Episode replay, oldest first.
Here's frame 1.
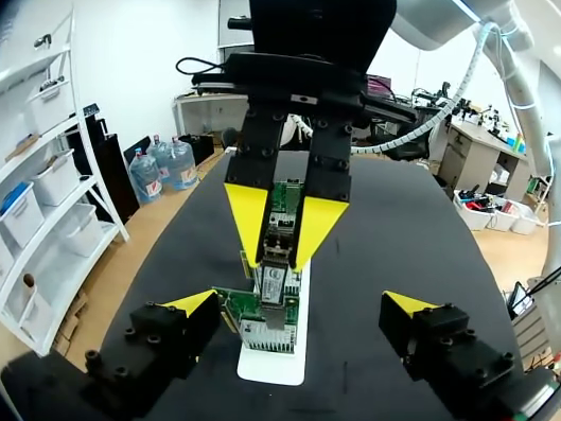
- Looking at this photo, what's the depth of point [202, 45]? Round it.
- 2.4 m
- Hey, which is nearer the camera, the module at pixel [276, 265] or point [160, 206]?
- The module at pixel [276, 265]
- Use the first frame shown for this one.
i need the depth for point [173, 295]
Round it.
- 0.3 m
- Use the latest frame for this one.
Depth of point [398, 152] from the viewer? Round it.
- 1.6 m
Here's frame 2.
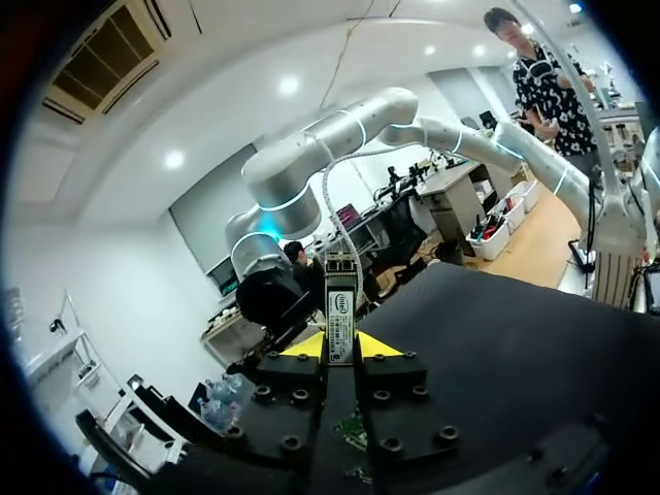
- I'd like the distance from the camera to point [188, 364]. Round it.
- 1.7 m
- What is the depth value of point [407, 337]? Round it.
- 0.5 m
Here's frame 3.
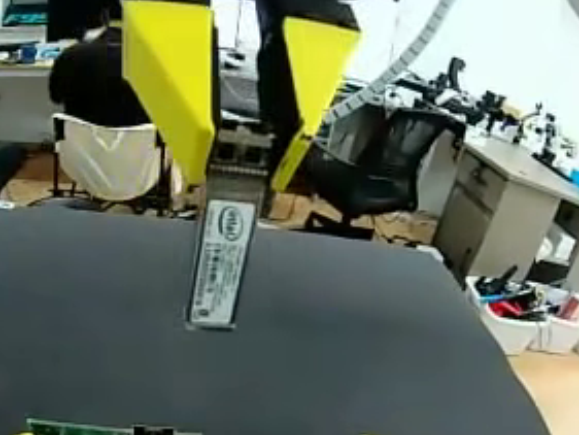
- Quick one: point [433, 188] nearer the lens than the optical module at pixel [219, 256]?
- No
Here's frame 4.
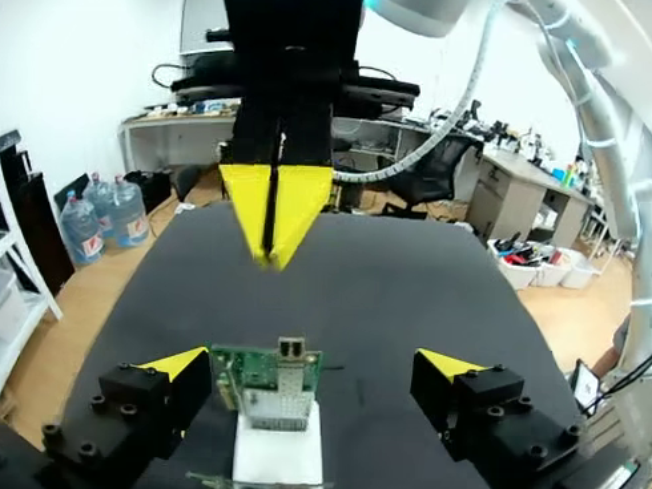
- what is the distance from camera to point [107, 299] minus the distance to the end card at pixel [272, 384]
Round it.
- 1.0 m
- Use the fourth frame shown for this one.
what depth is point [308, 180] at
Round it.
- 0.1 m
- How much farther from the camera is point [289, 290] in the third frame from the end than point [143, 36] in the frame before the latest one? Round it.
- 0.2 m
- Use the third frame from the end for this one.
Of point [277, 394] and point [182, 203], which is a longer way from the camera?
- Point [182, 203]
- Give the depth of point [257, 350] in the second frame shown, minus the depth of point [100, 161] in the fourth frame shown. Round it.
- 1.1 m
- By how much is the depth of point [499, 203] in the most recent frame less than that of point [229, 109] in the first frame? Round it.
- 1.3 m
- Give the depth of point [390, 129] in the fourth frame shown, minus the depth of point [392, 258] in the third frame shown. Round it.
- 1.9 m
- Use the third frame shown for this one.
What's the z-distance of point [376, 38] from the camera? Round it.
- 2.8 m
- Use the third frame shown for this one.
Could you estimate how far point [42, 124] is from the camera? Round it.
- 2.7 m
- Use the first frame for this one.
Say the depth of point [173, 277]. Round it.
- 0.3 m
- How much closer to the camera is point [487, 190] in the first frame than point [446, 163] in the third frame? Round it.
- 1.3 m
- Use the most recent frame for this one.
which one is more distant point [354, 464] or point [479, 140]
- Point [479, 140]
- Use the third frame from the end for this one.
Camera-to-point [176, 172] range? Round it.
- 2.0 m
